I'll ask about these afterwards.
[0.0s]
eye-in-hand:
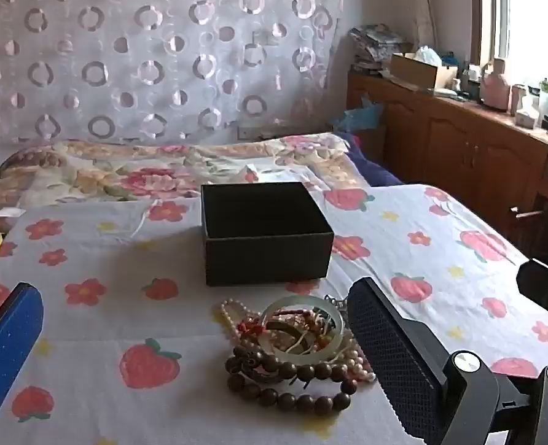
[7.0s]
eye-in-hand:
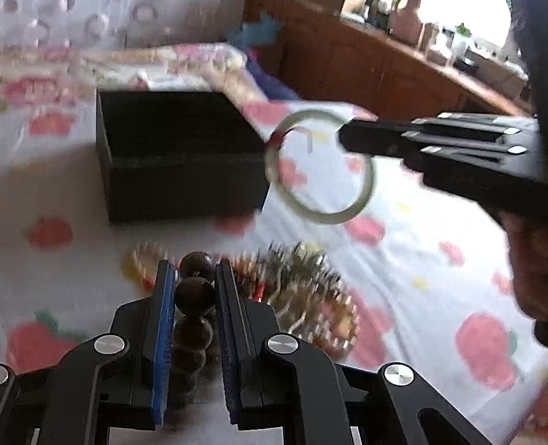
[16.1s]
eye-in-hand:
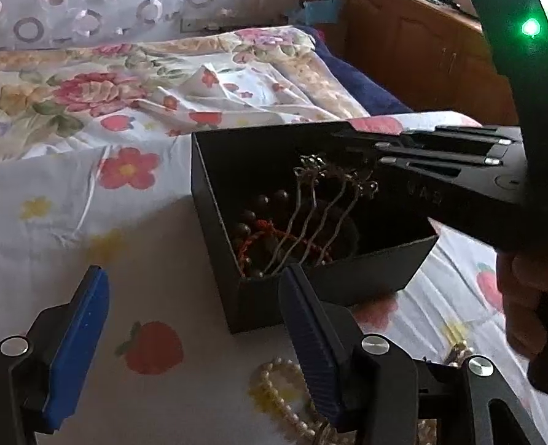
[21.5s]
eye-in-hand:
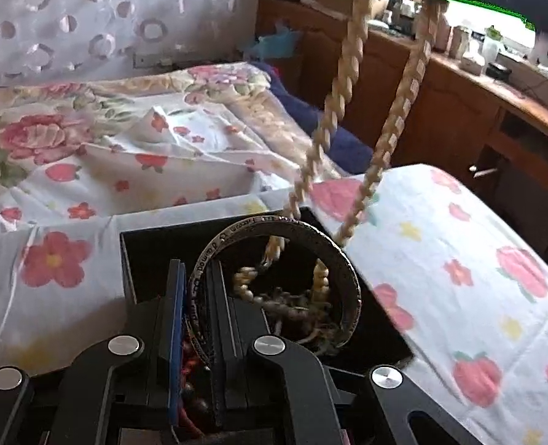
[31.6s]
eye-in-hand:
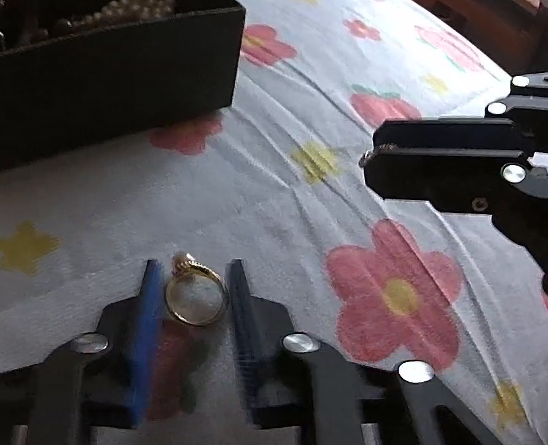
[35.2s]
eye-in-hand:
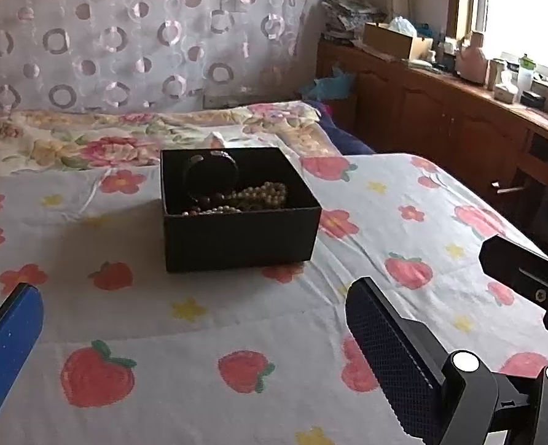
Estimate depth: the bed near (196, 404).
The z-distance from the camera to the bed near (196, 404) is 0.7 feet.
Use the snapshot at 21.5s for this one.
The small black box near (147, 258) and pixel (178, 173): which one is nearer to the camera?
The small black box near (147, 258) and pixel (178, 173) differ in depth, and the closer of them is the small black box near (147, 258).
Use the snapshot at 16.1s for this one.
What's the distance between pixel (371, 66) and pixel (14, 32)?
Pixel (371, 66) and pixel (14, 32) are 6.0 feet apart.
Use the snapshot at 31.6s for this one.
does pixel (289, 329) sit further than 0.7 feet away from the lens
no
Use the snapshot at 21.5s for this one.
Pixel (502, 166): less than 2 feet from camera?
no
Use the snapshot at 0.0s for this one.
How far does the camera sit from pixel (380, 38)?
Pixel (380, 38) is at a depth of 7.0 feet.
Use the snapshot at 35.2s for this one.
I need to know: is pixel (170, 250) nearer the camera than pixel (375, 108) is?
yes
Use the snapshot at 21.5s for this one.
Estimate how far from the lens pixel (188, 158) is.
Pixel (188, 158) sits 2.8 feet from the camera.
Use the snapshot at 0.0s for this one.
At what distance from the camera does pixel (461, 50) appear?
The z-distance from the camera to pixel (461, 50) is 6.1 feet.
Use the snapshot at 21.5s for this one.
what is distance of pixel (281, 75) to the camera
Pixel (281, 75) has a depth from the camera of 6.0 feet.
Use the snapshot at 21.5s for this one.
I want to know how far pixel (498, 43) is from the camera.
Pixel (498, 43) has a depth from the camera of 4.3 feet.
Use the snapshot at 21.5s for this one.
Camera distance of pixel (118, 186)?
The estimated depth of pixel (118, 186) from the camera is 2.4 feet.
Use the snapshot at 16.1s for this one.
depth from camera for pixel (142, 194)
The picture puts pixel (142, 194) at a depth of 0.9 feet.
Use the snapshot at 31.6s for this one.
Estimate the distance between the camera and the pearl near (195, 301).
From where the picture was taken, the pearl near (195, 301) is about 0.4 feet away.
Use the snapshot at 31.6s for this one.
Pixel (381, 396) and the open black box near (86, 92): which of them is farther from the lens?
Of pixel (381, 396) and the open black box near (86, 92), the camera is farther from the open black box near (86, 92).
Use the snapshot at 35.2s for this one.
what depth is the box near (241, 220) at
The box near (241, 220) is at a depth of 1.0 feet.
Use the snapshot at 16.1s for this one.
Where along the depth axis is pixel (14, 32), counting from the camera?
From the lens, pixel (14, 32) is about 4.5 feet away.
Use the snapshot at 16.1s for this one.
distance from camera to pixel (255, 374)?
The camera's distance to pixel (255, 374) comes out to 0.7 feet.
